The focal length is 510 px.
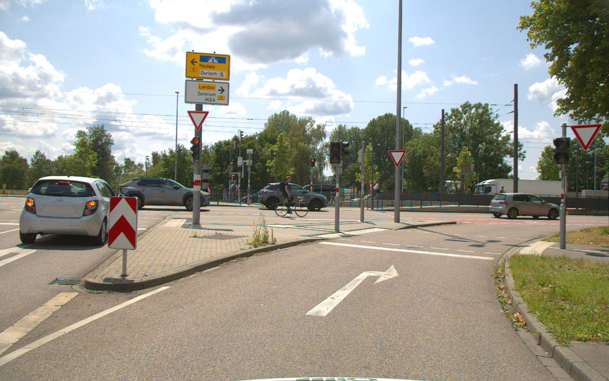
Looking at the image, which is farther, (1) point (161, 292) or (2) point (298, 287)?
(2) point (298, 287)

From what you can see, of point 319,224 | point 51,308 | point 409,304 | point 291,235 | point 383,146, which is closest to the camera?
point 51,308

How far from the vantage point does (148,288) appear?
7.58m

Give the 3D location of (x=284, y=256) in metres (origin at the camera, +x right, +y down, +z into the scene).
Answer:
(-0.58, 1.50, 11.62)

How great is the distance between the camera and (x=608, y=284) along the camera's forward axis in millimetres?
8590

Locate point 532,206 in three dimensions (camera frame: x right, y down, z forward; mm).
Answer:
(13006, 1047, 29937)

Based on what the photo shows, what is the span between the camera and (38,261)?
942cm

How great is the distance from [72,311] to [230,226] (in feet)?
42.3

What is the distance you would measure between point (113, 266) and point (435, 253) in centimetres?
809

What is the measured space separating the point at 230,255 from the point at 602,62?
13645 millimetres

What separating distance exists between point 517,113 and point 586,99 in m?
20.3

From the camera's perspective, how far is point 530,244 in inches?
629

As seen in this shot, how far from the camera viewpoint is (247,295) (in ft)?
23.8

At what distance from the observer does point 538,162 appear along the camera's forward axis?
72.7 metres

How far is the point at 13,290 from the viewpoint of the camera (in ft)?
23.1

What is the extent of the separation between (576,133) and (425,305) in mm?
10621

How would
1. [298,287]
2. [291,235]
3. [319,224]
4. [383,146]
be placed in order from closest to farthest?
[298,287] < [291,235] < [319,224] < [383,146]

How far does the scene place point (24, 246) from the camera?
11.4 metres

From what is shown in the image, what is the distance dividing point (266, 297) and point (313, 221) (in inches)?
618

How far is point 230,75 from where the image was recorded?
1975 cm

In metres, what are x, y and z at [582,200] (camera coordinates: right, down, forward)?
(20.22, 0.91, 37.94)

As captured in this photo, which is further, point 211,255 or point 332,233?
point 332,233

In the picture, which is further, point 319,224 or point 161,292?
point 319,224
